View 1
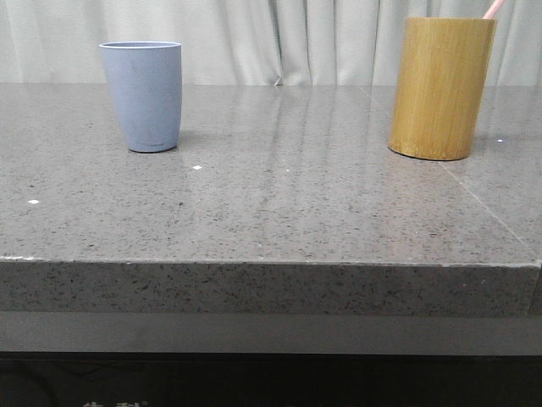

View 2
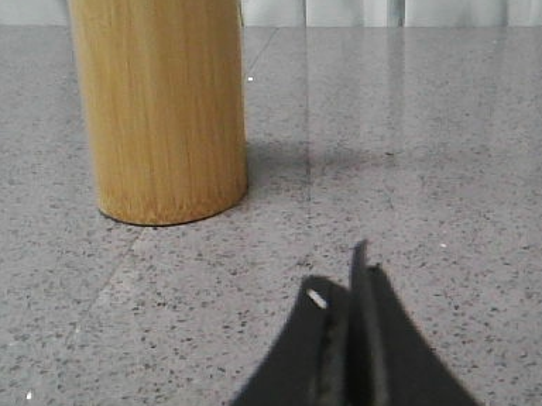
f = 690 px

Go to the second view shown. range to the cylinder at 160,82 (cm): 32.5
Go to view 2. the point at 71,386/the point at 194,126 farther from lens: point at 194,126
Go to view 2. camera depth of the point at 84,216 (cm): 37.6
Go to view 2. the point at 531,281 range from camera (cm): 29.7
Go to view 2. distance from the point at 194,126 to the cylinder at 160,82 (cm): 2.7
